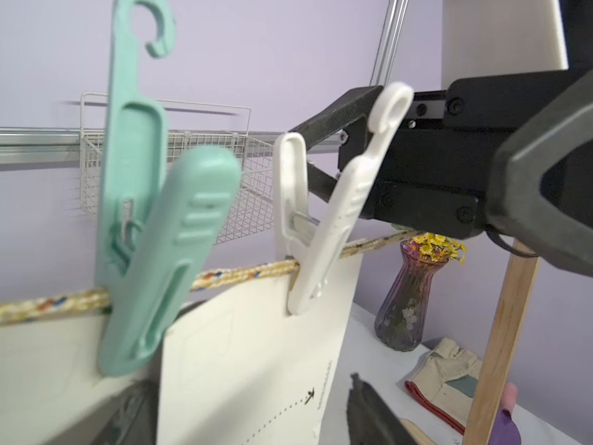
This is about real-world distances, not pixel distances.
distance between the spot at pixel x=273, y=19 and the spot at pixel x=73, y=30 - 30.6cm.
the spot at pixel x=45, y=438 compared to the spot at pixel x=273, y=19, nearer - The spot at pixel x=45, y=438.
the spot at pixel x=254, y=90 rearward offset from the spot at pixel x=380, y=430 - 47.1cm.
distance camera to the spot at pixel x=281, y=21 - 54.7cm.
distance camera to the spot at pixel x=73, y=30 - 33.2cm.
